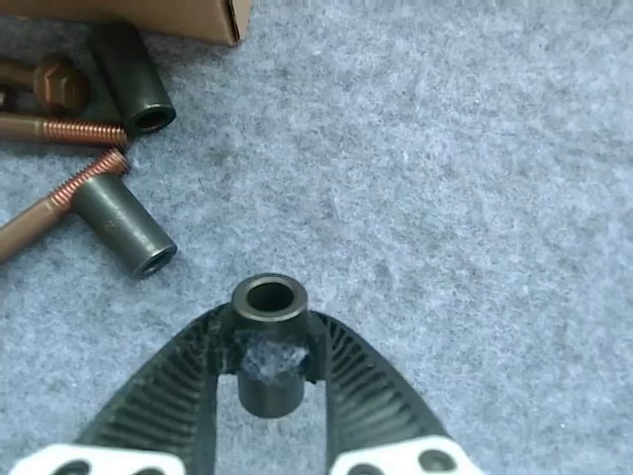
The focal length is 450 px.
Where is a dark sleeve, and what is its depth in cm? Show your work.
Position in the image: (269, 298)
Edges: (261, 274), (289, 413)
Size in pixels = sqrt((289 - 261)^2 + (413 - 274)^2) = 142 px
True size: about 3.7 cm
Depth = focal length * true size / size in pixels = 450 * 3.7 / 142 = 11.7 cm
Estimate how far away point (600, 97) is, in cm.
16.2
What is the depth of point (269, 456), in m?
0.147
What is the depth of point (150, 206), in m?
0.161
